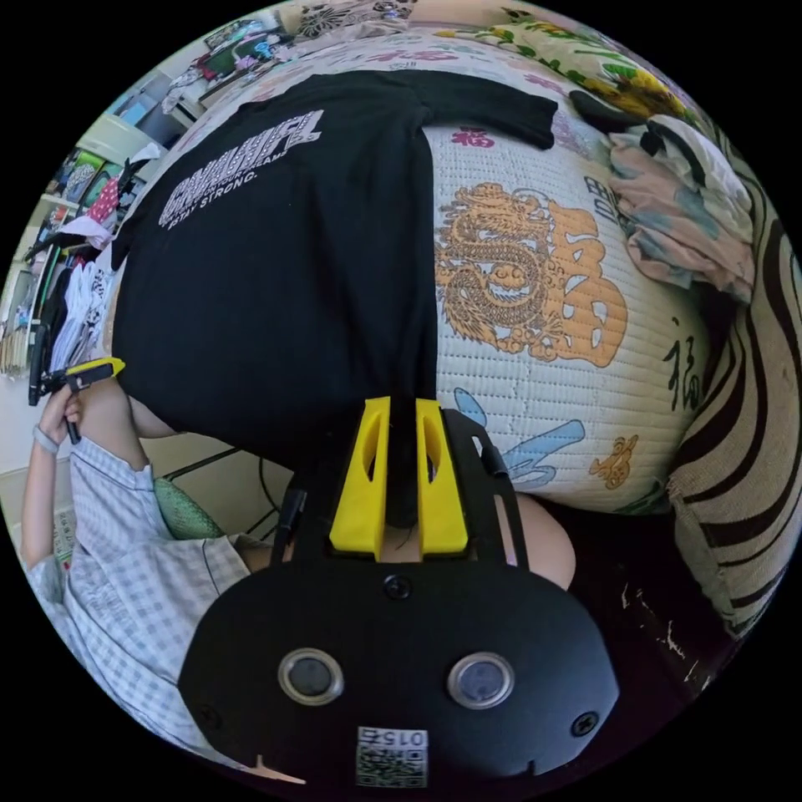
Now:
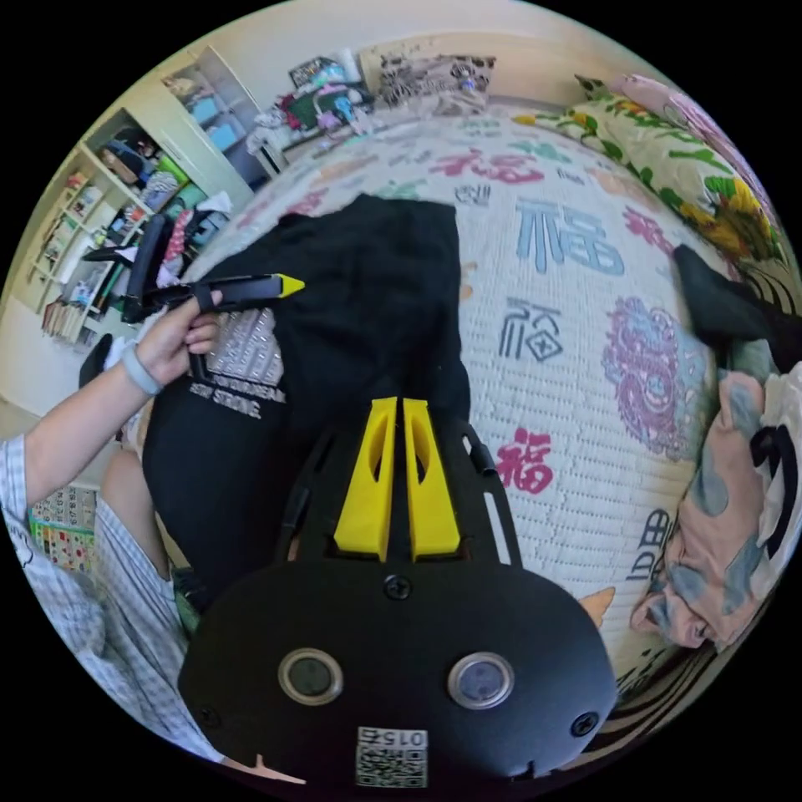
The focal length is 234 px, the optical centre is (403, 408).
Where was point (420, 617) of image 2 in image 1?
on the gripper
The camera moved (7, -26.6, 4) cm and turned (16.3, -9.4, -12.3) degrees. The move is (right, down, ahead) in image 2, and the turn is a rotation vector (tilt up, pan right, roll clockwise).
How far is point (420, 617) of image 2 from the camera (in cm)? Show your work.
Same point in image 1: it moves with the camera, so can't triangulate
Depth by eye ≈ 3.9 cm
